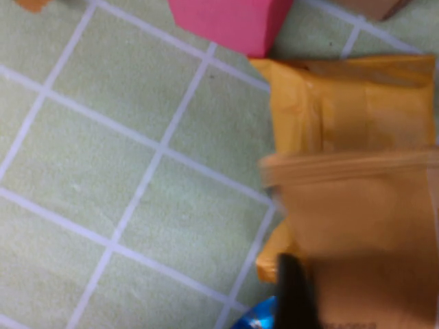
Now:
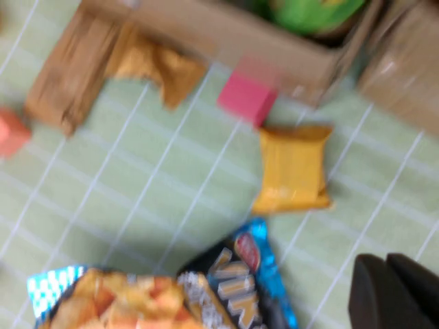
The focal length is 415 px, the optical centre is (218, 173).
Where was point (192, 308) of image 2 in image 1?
out of view
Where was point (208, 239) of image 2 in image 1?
out of view
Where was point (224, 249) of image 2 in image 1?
out of view
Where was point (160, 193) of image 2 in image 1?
[15, 233]
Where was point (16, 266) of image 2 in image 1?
out of view
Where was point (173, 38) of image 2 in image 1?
out of view
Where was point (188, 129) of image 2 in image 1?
[85, 71]
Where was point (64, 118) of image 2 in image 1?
out of view
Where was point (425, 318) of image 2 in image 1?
on the gripper
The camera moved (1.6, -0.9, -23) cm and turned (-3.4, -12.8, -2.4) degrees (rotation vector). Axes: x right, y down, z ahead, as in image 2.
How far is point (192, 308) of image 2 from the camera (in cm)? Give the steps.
Match in image 1: out of view, so can't triangulate
Depth ≈ 33.2 cm
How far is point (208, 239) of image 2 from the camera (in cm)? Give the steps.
Match in image 1: out of view, so can't triangulate
Depth ≈ 39.1 cm
